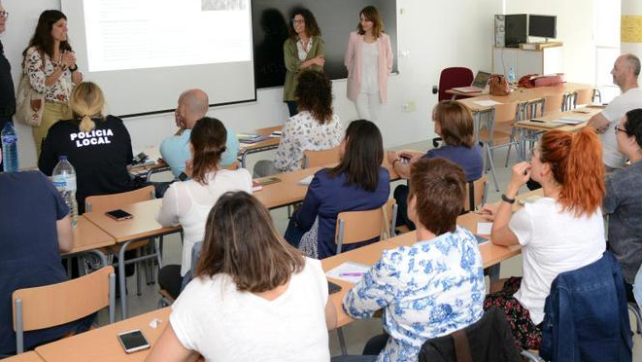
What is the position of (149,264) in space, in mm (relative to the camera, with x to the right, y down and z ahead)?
(-1239, 598, 5756)

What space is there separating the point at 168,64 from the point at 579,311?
5751 mm

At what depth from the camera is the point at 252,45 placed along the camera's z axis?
8553 mm

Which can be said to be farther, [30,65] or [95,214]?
[30,65]

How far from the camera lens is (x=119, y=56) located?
7.65 m

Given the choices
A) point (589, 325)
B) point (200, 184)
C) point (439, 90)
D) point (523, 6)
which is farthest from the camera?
point (523, 6)

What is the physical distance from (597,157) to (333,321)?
1386 millimetres

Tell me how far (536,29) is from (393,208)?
22.6 feet

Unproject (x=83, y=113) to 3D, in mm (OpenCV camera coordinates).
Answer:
(-1391, -395, 4648)

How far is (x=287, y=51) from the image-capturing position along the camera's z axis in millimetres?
8576

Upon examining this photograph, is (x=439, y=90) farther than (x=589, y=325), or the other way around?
(x=439, y=90)

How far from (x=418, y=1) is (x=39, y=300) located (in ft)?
25.5

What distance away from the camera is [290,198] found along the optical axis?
476cm

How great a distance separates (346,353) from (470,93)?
5.33 metres

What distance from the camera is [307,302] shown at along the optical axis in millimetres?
2455

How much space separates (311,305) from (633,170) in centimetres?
217

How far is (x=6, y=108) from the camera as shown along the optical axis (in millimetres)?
6360

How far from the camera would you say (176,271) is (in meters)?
4.18

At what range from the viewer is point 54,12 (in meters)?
6.63

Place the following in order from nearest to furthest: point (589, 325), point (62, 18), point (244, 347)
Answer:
point (244, 347)
point (589, 325)
point (62, 18)

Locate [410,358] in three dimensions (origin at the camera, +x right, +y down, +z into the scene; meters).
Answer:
(0.31, 0.61, 2.72)

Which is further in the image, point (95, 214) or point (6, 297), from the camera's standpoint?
point (95, 214)

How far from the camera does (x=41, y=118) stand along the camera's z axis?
6835 mm
